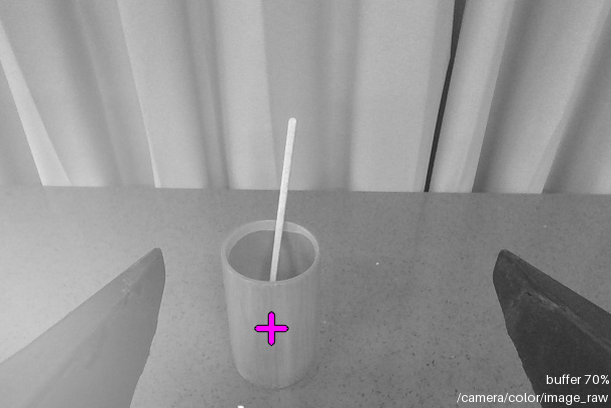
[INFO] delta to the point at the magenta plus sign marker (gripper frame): Left: 22 mm / down: 196 mm / forward: 135 mm.
